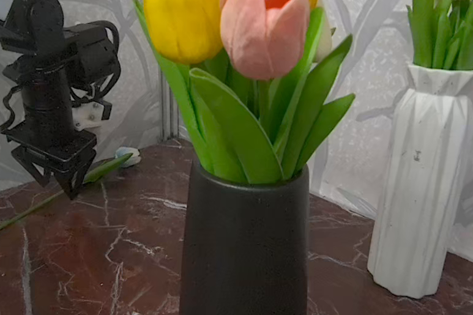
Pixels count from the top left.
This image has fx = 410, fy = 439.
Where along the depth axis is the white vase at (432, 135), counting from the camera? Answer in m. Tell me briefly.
Maybe 0.409 m.
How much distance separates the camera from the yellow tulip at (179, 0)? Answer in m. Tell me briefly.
Looks like 0.169 m.
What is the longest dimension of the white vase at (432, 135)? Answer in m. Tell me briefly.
My estimate is 0.239 m.
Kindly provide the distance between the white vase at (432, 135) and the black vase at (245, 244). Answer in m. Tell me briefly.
Around 0.268 m, point to point.
